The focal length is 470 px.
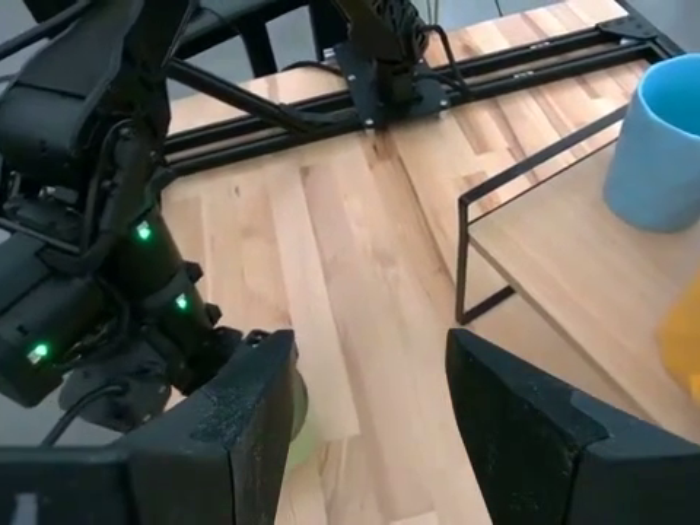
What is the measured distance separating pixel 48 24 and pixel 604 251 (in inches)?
15.41

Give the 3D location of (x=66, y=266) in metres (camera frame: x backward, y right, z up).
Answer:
(-0.234, -0.144, -0.002)

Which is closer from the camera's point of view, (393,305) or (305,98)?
(393,305)

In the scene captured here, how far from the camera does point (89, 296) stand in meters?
0.247

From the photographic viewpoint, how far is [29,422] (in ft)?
4.552

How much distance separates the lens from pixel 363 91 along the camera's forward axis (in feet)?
2.285

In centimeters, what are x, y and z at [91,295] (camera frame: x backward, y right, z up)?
(-24.8, -13.9, -1.8)

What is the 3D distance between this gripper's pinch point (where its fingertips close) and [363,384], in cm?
38.2

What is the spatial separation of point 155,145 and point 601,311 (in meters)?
0.312

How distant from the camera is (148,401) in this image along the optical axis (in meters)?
0.288

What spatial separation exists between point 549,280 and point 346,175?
35.2 centimetres

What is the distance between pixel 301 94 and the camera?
0.754 meters

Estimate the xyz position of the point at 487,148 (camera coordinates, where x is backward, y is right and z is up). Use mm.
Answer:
(-641, 184, 153)

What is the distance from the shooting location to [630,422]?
66 mm

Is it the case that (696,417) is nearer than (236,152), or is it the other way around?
(696,417)

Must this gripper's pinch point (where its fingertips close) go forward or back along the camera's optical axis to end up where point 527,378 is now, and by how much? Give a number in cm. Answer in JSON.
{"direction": "back", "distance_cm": 3.0}

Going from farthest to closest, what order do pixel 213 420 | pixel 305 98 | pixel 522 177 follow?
pixel 305 98, pixel 522 177, pixel 213 420

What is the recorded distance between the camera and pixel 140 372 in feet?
0.940

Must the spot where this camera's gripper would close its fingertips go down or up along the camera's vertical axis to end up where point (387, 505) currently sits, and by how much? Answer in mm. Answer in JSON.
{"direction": "down", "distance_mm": 193}

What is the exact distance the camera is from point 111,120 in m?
0.228

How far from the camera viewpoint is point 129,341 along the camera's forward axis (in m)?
0.286

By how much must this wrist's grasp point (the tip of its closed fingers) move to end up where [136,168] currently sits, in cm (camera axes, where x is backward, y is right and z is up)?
(-13.0, -11.6, 6.8)

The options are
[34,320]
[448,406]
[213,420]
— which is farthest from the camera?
[448,406]

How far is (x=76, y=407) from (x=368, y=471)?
261 millimetres

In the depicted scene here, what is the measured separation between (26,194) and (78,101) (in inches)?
2.39

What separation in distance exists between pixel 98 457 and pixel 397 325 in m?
0.485

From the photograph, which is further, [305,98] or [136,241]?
[305,98]
